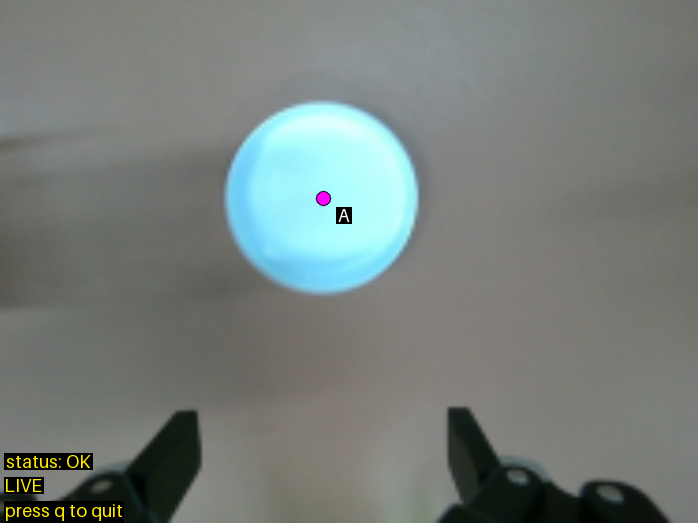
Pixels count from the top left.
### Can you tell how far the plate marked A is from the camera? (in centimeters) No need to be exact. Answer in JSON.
{"estimate_cm": 43}

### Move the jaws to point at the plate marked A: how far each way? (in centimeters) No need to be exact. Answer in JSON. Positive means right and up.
{"right_cm": -2, "up_cm": 9}

